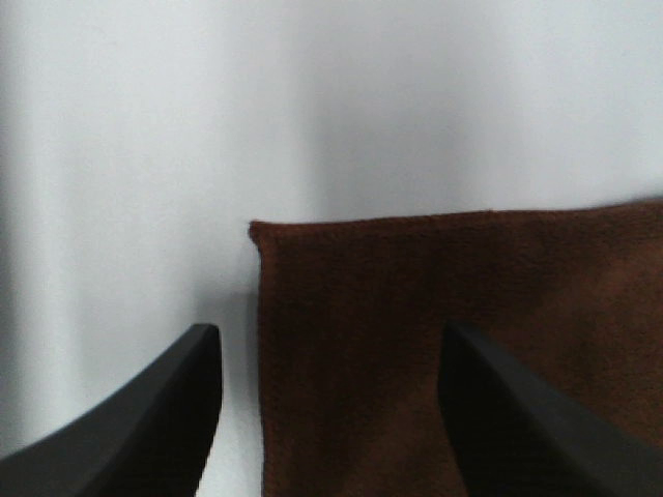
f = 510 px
Input: How far forward until the jaws are level with the towel at [466, 290]? Give it in centimetres. Leave out the unit.
Output: 3.6
Input: left/right distance from the fingertips to the towel at [466, 290]
Give it in centimetres.
Output: right: 4.2
